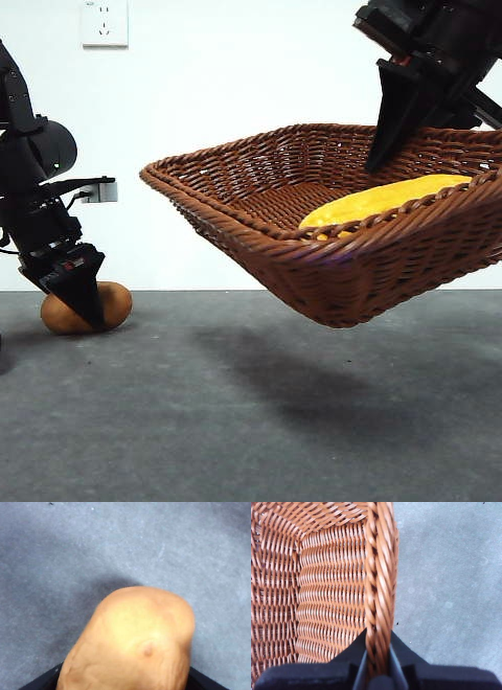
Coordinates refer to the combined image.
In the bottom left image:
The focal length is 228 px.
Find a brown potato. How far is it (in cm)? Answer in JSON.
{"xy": [126, 668], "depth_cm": 8.9}
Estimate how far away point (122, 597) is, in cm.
10.1
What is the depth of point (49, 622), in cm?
15.4
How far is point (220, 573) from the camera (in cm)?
15.1
